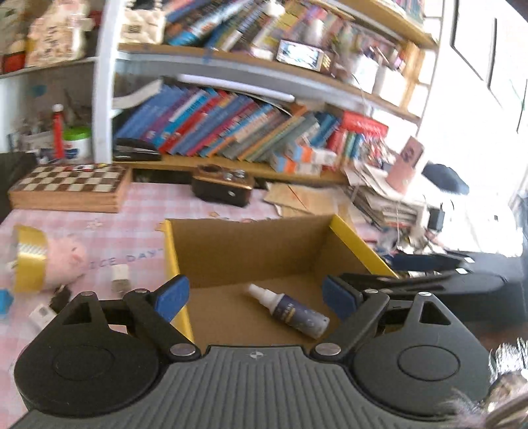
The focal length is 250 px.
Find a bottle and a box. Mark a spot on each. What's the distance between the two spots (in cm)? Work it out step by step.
Bottle: pixel (283, 307), depth ≈ 28.9 cm
Box: pixel (288, 255), depth ≈ 35.0 cm
Difference across the image ≈ 5.8 cm
Depth difference = 35.0 - 28.9 = 6.1 cm
Distance = sqrt(difference across the image^2 + depth difference^2) = sqrt(5.8^2 + 6.1^2) = 8.4 cm
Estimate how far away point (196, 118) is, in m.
0.576
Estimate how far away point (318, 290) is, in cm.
36.3
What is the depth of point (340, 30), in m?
0.506
